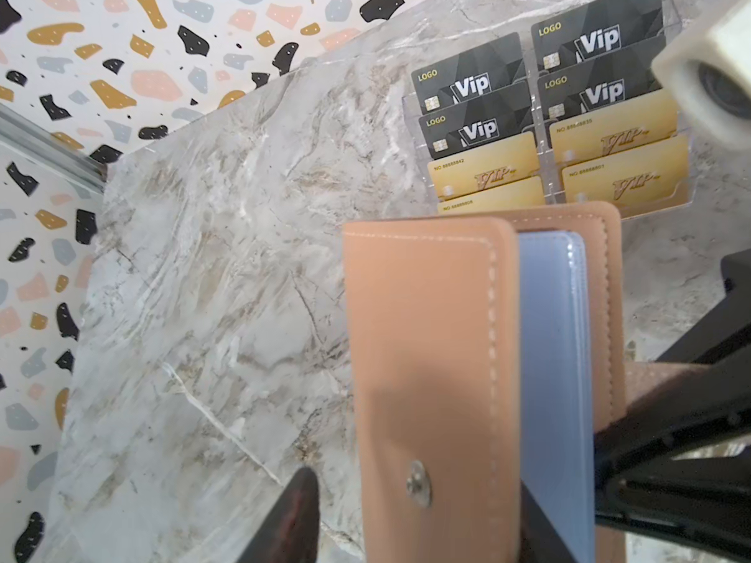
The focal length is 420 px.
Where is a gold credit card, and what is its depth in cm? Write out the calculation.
Location: (499, 163)
Edges: (434, 183), (536, 151)
Span in the image = √((536 − 434)² + (183 − 151)²) = 107 px
Actual span ≈ 8.5 cm
Distance = focal length × actual span ÷ span in the image = 420 × 8.5 ÷ 107 = 33.4 cm
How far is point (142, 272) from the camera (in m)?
0.543
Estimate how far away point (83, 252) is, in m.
0.648
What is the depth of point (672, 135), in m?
0.307
